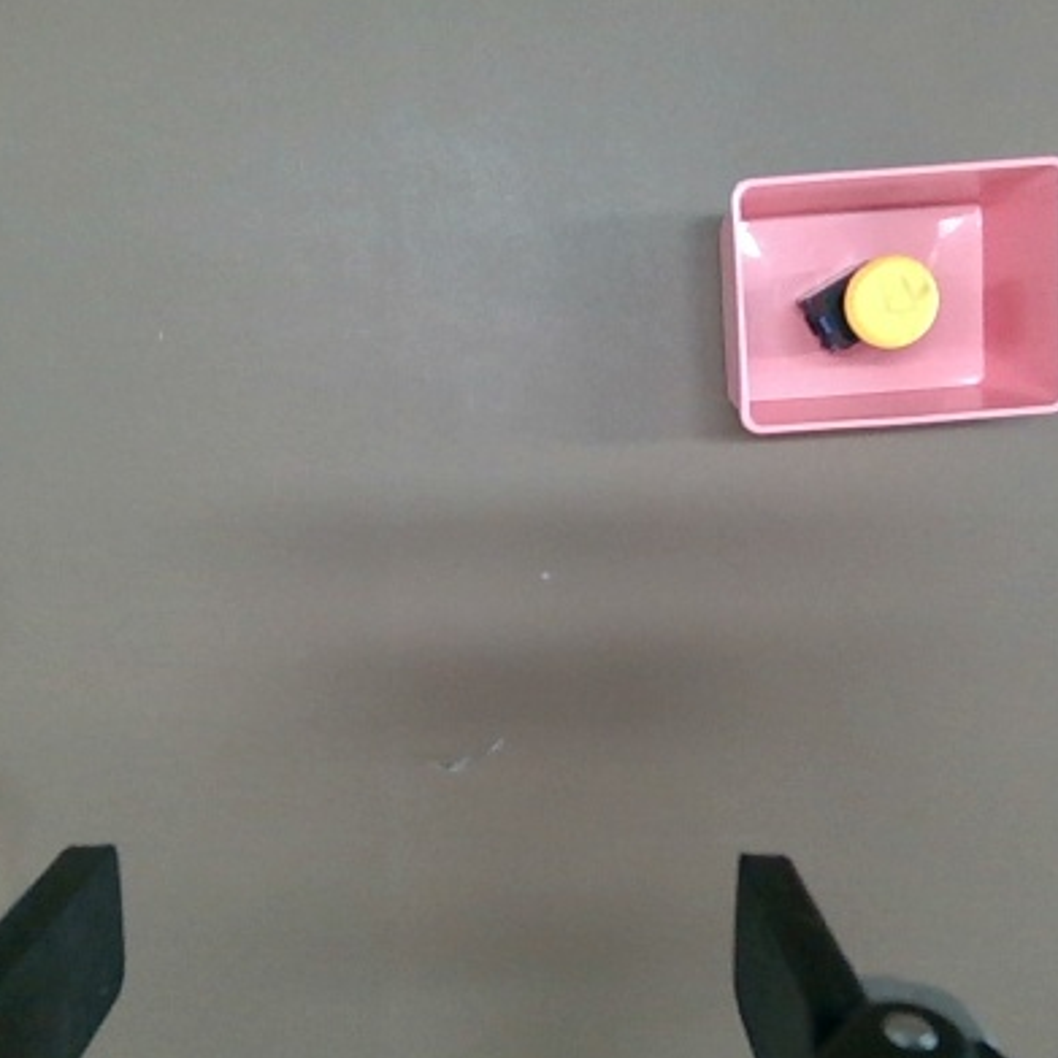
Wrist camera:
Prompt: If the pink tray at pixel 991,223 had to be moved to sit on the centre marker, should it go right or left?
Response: left

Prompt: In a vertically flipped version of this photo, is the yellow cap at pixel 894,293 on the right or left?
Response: right

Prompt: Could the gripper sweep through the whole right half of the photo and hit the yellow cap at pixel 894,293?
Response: yes

